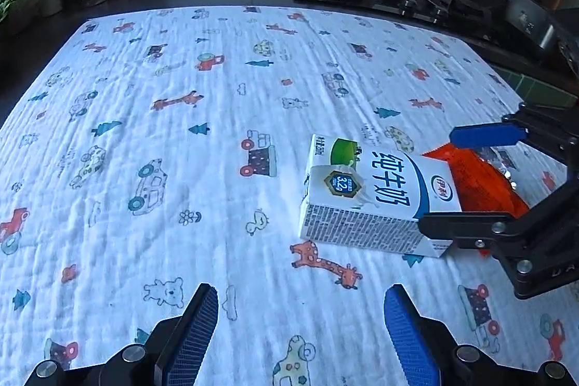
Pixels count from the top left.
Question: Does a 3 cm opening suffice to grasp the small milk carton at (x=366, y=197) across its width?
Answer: No

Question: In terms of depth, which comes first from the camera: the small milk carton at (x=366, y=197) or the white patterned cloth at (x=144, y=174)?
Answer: small milk carton

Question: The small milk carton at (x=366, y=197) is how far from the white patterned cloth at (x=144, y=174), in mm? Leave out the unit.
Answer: 169

